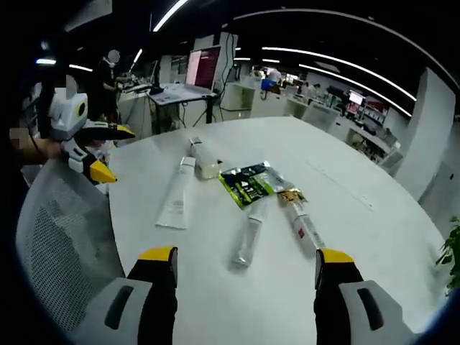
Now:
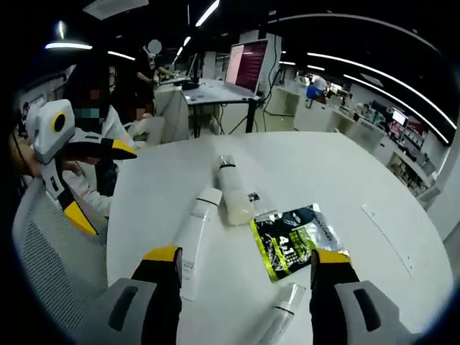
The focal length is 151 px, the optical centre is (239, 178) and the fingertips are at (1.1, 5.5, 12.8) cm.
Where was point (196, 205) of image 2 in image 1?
[179, 167]
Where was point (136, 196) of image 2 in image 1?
[127, 174]
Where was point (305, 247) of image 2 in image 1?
[262, 186]
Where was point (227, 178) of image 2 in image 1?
[198, 150]
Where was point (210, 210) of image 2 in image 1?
[189, 169]
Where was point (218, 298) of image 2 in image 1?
[205, 224]
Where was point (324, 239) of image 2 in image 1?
[275, 181]
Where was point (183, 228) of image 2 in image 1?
[173, 180]
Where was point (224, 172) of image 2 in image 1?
[195, 146]
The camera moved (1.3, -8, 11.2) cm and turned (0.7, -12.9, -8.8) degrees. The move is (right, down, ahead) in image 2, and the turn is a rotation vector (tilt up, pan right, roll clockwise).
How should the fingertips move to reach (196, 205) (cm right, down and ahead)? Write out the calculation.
In image 1: (179, 167)
Lens distortion: small
Corrected for the turn = (179, 167) rotated by (-0.7, 12.9, 8.8) degrees = (218, 163)
Shift in y = 163 - 205 = -42 px
Pixels from centre = 163 - 178 = -15 px
Depth = (focal length * move down - pixels from centre * move ahead) / shift = (151 * (-8) - (-15) * 11.2) / (-42) = (-1208 - (-168)) / (-42) = -1040 / (-42) = 24.8 cm
Right of the camera: about -7.3 cm
Down from the camera: about 4.7 cm
From the fingertips = (right, down, depth) - fingertips = (-7.3, 4.7, 24.8) - (1.1, 5.5, 12.8) = (-8.4, -0.8, 12.0) cm
Would the fingertips close on that exact spot? no
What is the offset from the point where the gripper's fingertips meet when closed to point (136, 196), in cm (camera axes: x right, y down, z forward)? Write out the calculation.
In image 1: (127, 174)
Lens distortion: too large to triangulate
Depth by eye: about 26.6 cm
Right of the camera: about -22.0 cm
Down from the camera: about 3.9 cm
From the fingertips = (right, down, depth) - fingertips = (-22.0, 3.9, 26.6) - (1.1, 5.5, 12.8) = (-23.1, -1.6, 13.8) cm
Would the fingertips close on that exact spot? no
